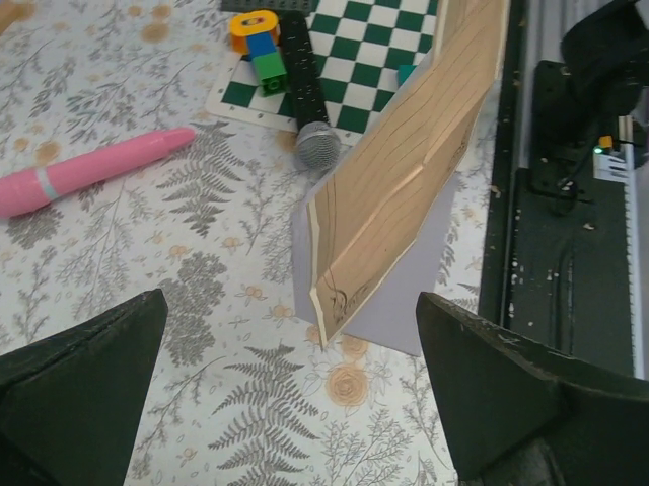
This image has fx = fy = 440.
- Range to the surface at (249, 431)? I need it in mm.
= 398
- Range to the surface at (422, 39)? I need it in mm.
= 600
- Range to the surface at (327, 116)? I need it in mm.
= 502
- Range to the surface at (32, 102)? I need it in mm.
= 531
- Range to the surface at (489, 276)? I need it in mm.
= 476
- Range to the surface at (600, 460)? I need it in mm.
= 63
